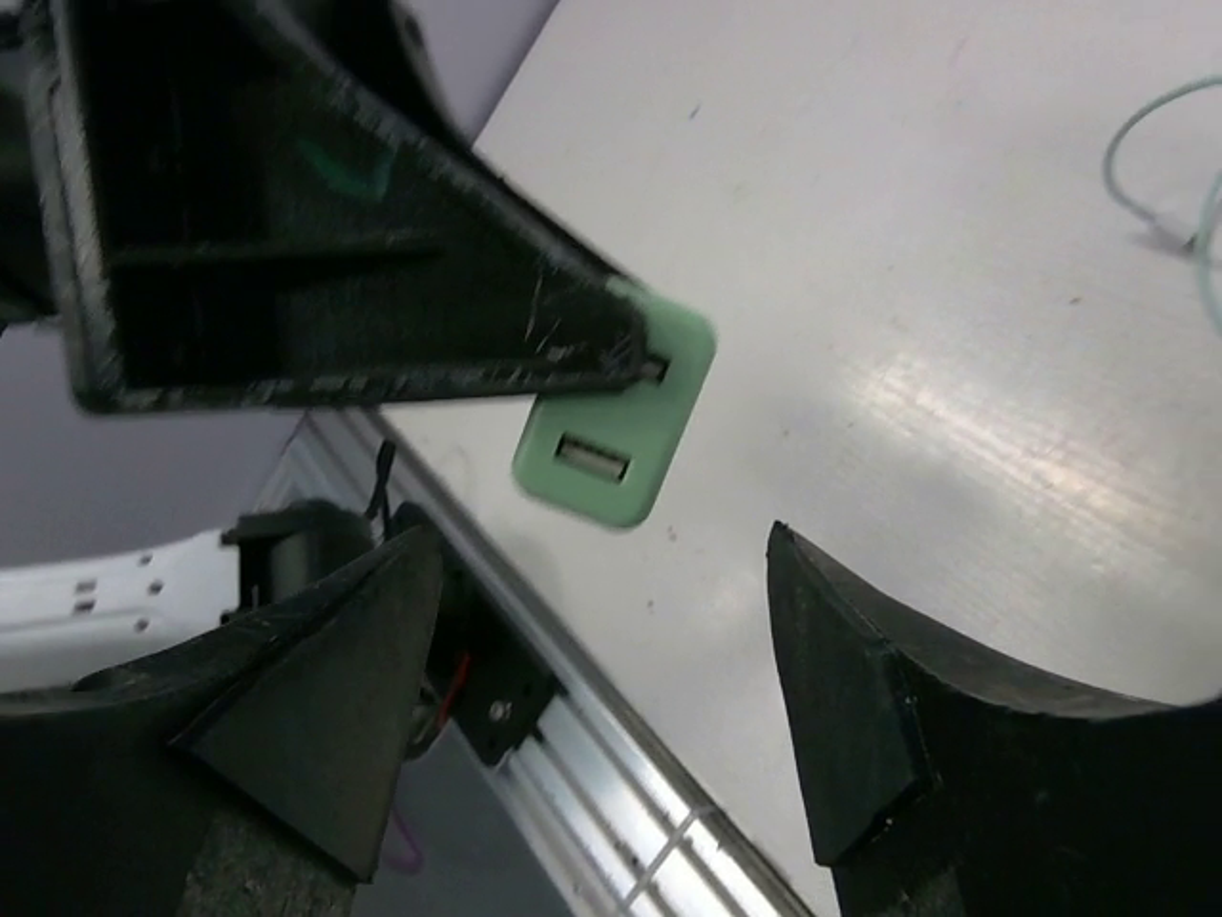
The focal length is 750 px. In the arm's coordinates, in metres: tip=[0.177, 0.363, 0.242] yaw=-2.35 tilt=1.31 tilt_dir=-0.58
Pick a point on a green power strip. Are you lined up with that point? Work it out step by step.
Green power strip: at (596, 453)
Where the gripper would land, going straight down: (948, 652)
Gap right in the image: about 0.012 m (as if seen from straight overhead; perspective puts the point's pixel left of the landing spot)
Gap up in the image: about 0.013 m
Image right, in the arm's axes = (cos(yaw), sin(yaw)) = (cos(-2.35), sin(-2.35)) = (-0.703, -0.711)
Image up, in the arm's axes = (-sin(yaw), cos(yaw)) = (0.711, -0.703)
Move = gap right * image right + gap up * image up = 0.012 * (-0.703, -0.711) + 0.013 * (0.711, -0.703) = (0.001, -0.018) m
Goal = tip + move = (0.177, 0.363) + (0.001, -0.018) = (0.178, 0.345) m
Length of the move = sqrt(0.001^2 + (-0.018)^2) = 0.018 m
Lined up (within 0.02 m)? 0.018 < 0.02, so yes
